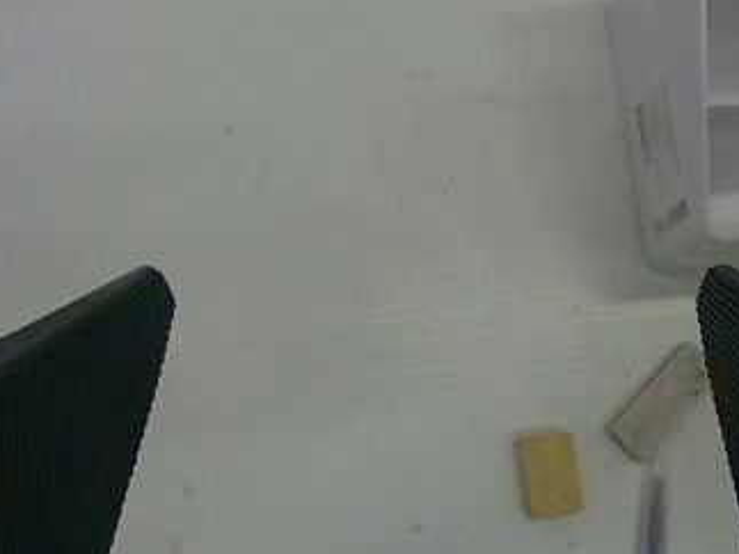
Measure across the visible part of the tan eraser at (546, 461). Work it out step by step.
Real size ≈ 3.4 cm
Edges: (542, 430), (555, 516)
Size in the image = √((555 − 542)² + (516 − 430)²) = 87 px
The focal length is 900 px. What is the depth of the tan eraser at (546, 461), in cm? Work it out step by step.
Distance = focal length × real size ÷ size in the image = 900 × 3.4 ÷ 87 = 35.2 cm
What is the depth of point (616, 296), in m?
0.40
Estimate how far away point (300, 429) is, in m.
0.37
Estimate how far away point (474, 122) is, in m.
0.42
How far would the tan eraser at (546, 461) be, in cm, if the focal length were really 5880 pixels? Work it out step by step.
Distance = focal length × real size ÷ size in the image = 5880 × 3.4 ÷ 87 = 229.8 cm
